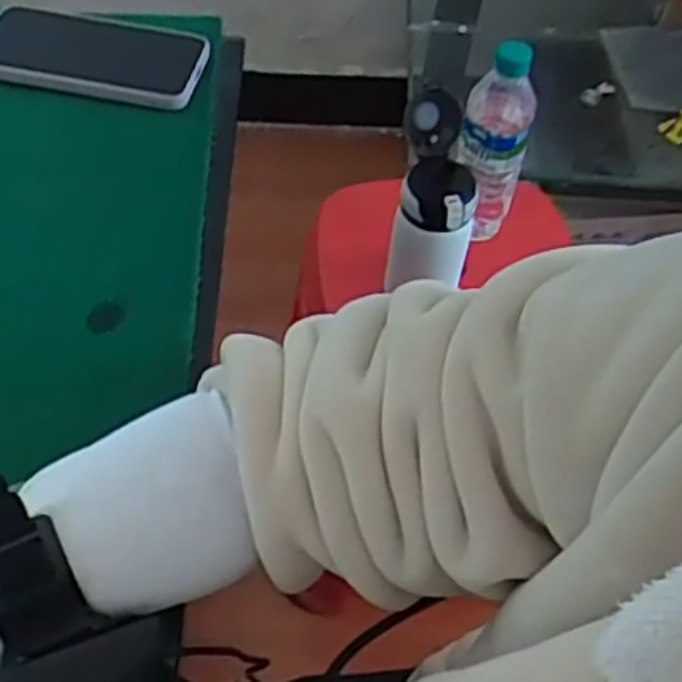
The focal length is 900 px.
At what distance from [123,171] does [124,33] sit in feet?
0.333

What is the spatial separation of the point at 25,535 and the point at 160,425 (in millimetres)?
77

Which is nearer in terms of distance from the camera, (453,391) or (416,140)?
(453,391)

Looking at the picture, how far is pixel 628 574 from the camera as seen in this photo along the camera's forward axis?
0.270m

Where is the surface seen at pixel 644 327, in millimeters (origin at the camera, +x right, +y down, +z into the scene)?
(95, -4, 288)

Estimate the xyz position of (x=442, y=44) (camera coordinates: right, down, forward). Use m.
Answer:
(0.165, -0.484, 1.494)

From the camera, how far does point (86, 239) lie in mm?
670

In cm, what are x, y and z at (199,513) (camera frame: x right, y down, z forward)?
(-6.1, 7.4, 38.3)

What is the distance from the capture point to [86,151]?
62.4cm

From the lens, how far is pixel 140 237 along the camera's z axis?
67.2 cm

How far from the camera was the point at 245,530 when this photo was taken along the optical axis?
1.273ft

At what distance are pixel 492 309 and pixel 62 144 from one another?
1.299 ft

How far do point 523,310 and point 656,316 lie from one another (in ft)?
0.177

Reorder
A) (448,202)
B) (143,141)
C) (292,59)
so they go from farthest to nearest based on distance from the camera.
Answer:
1. (292,59)
2. (448,202)
3. (143,141)

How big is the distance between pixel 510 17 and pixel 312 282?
2.146 ft

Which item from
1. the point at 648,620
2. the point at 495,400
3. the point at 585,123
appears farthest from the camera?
the point at 585,123

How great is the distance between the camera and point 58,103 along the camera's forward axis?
0.613 m

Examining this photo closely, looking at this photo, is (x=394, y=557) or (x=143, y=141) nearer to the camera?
(x=394, y=557)

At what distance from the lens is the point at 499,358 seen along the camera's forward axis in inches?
12.65

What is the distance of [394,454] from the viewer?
13.71 inches

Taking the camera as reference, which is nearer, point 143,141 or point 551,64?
point 143,141

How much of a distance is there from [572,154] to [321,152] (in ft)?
2.255

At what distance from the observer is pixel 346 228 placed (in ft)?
3.257
